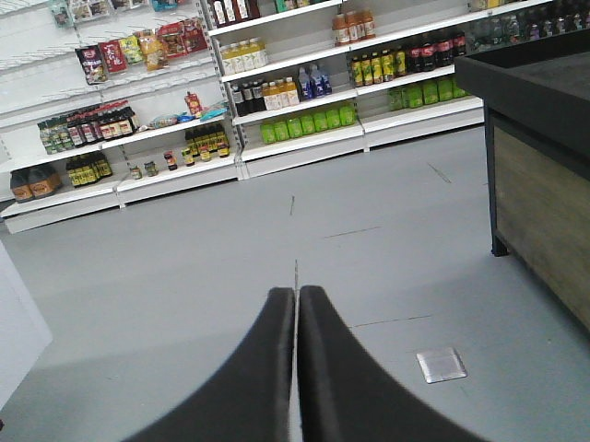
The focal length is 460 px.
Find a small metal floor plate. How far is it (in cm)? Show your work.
Position in the image: (441, 364)
Edges: (422, 368), (461, 360)
Size in pixels = √((461 − 422)² + (368 − 360)²) = 40 px
Real size ≈ 11.4 cm
Depth = focal length × real size / size in pixels = 460 × 11.4 / 40 = 131.1 cm
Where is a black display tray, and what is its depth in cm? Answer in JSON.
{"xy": [533, 82], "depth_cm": 104.3}
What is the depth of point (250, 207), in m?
2.776
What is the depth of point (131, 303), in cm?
205.9
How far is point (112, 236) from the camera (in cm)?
288.6
